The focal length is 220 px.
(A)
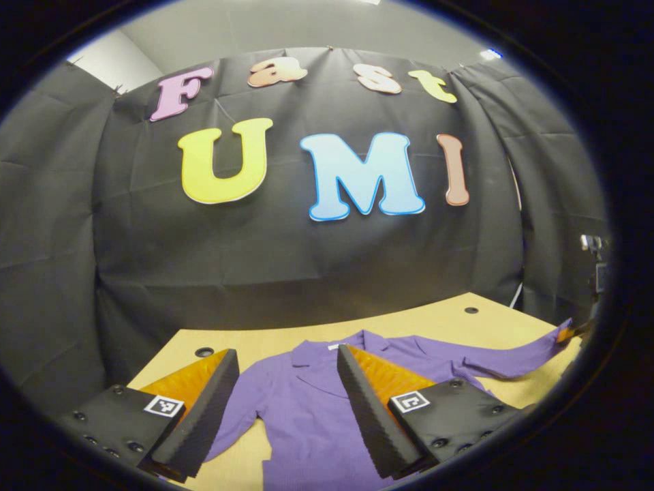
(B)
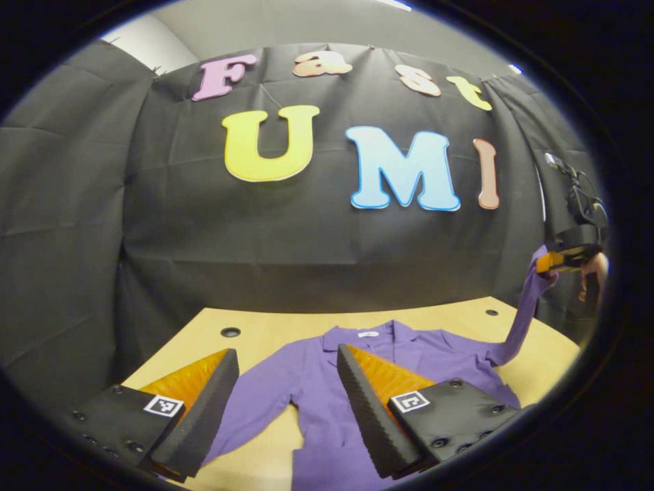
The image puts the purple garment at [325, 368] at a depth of 397 mm.
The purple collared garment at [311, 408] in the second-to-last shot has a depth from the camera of 300 mm.
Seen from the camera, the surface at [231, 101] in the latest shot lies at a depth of 654 mm.
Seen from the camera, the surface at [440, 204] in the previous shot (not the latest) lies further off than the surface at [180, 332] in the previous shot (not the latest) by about 157 mm.
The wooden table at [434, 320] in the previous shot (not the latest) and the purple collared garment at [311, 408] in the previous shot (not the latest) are 518 mm apart.
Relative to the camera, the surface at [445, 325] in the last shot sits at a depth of 576 mm.
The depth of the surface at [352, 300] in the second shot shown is 697 mm.
